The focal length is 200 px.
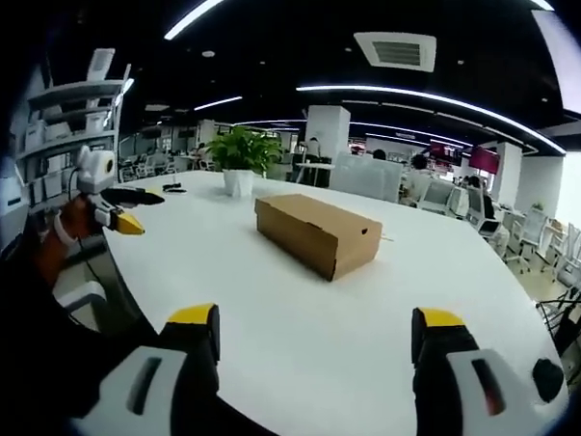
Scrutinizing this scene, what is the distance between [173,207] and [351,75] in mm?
4066

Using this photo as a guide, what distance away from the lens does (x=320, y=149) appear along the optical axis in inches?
198.62

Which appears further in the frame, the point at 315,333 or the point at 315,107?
the point at 315,107

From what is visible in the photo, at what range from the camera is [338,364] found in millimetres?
196

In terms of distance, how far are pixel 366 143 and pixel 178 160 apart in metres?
5.474

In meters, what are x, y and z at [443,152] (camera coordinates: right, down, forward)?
(2.725, -1.191, 2.717)

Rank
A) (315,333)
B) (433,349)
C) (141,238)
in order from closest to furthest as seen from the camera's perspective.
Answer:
(433,349)
(315,333)
(141,238)

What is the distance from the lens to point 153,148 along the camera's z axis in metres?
4.791

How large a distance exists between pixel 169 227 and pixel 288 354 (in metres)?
0.519

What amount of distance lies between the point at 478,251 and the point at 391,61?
2.963 m

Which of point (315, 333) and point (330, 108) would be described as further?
point (330, 108)

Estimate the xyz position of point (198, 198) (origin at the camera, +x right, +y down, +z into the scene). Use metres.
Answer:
(-0.430, -0.091, 0.864)

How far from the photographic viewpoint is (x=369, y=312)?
0.287 metres

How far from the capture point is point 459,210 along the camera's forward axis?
193.1 centimetres

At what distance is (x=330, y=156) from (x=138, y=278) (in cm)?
515.4

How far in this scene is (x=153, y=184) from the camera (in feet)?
3.793

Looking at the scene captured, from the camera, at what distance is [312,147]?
5.016 metres

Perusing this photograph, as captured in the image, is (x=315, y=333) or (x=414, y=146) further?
(x=414, y=146)

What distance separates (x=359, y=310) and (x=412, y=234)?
1.519ft

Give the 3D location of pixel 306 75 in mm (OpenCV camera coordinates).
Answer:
(284, -3001, 3479)

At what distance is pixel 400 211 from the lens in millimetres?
891

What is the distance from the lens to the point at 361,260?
410 mm

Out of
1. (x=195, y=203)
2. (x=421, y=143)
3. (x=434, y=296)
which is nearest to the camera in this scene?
(x=434, y=296)
